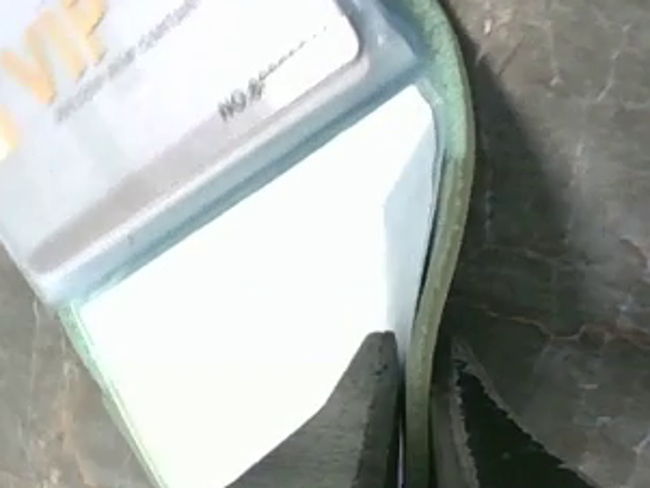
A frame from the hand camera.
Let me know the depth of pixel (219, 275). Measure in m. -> 0.17 m, roughly.
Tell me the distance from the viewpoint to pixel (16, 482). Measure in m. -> I'd say 0.22 m.
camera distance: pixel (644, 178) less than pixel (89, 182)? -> yep
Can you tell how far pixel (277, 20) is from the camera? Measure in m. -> It's about 0.14 m away.
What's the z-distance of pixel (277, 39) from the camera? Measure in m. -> Estimated at 0.15 m.
